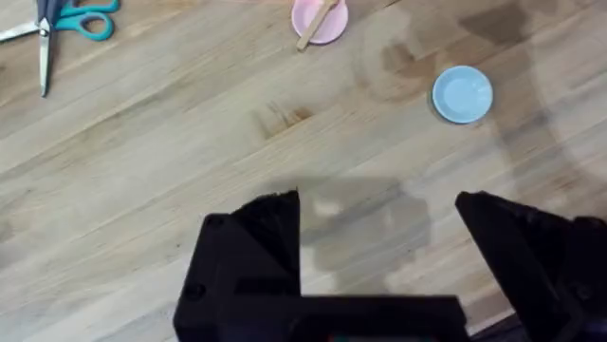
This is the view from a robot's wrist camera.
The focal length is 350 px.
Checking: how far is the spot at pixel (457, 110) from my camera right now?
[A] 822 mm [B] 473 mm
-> B
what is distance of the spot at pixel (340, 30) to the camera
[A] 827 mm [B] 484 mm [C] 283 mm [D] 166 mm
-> B
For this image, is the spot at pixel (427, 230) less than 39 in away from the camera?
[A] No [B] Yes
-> B
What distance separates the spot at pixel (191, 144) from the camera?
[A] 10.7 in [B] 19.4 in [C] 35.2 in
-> B
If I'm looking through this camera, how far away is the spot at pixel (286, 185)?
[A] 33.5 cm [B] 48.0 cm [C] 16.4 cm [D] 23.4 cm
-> B
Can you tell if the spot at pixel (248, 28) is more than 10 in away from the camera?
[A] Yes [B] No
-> A
